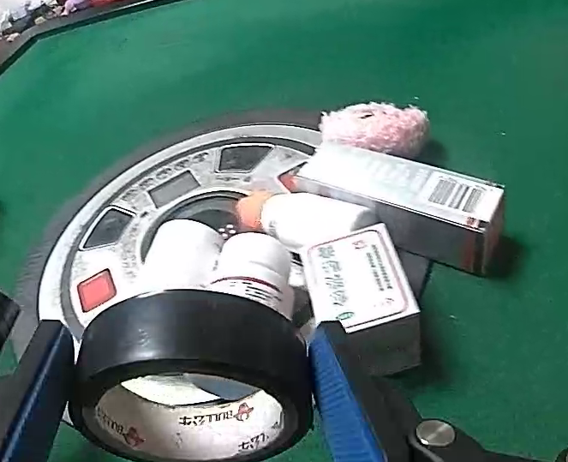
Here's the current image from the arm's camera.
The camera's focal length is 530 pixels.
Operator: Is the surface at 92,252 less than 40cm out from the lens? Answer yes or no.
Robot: Yes.
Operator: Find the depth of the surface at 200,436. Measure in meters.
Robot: Depth: 0.133m.
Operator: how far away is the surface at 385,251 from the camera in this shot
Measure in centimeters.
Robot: The surface at 385,251 sits about 18.6cm away.
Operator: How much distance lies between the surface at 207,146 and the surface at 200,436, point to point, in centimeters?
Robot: roughly 22.8cm
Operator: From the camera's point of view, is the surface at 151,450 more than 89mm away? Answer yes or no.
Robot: Yes.
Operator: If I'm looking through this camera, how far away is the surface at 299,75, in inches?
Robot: The surface at 299,75 sits about 14.5in away.
